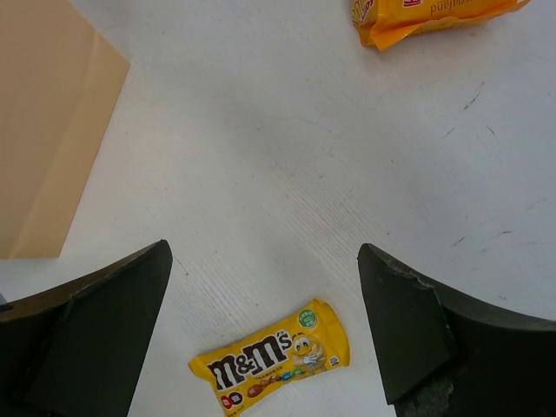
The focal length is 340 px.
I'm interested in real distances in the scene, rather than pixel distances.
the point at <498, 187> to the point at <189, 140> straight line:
0.298 meters.
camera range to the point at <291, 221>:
0.324 meters.
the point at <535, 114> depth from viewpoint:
0.320 meters.
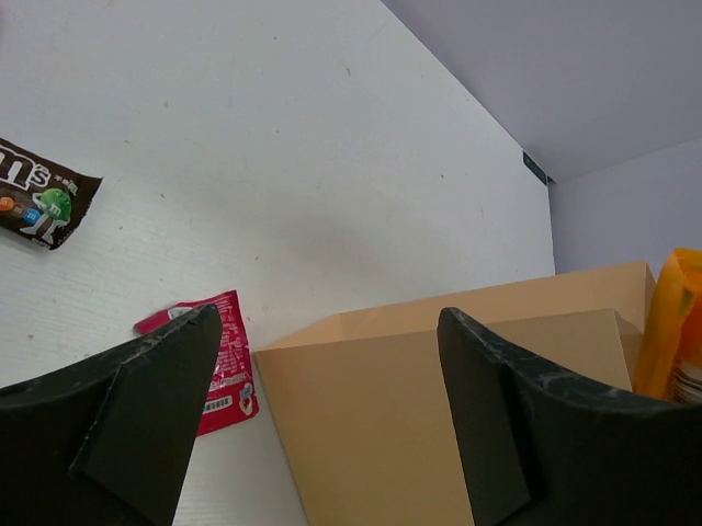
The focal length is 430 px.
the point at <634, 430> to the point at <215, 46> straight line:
0.450 meters.
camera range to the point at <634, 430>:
0.049 meters.
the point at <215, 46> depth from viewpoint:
0.405 meters.
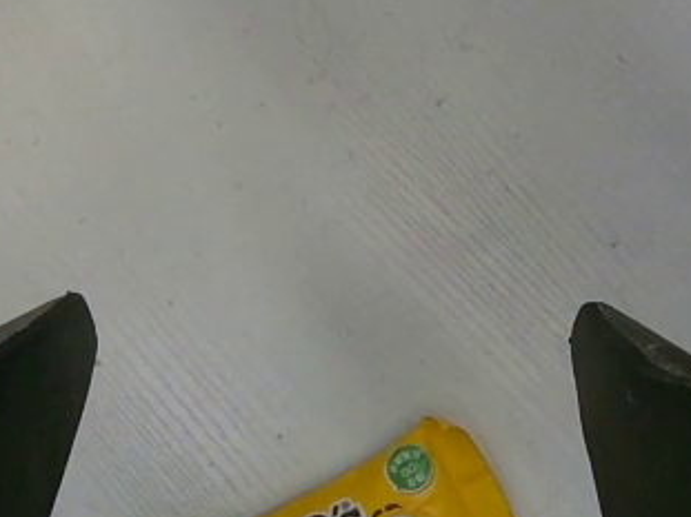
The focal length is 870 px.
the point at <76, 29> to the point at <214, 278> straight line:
0.108 meters.
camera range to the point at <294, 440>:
0.319 meters.
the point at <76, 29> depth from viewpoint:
0.326 meters.
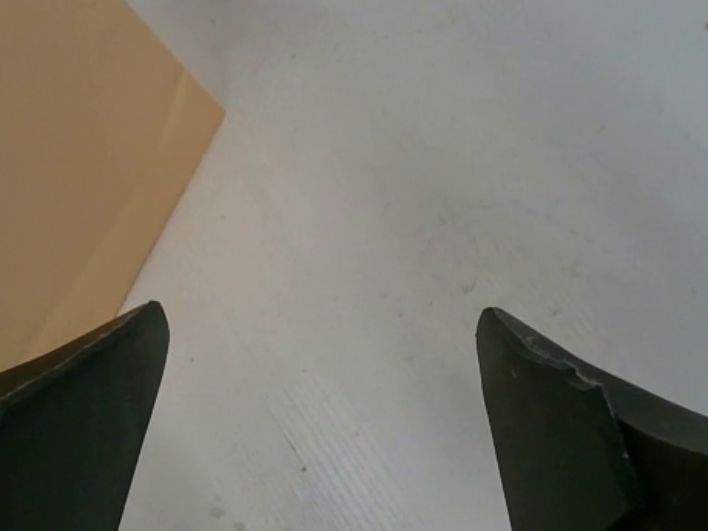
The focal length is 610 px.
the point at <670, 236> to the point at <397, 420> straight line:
0.172 meters.
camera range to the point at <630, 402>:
0.088 meters.
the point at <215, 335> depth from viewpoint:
0.354 meters.
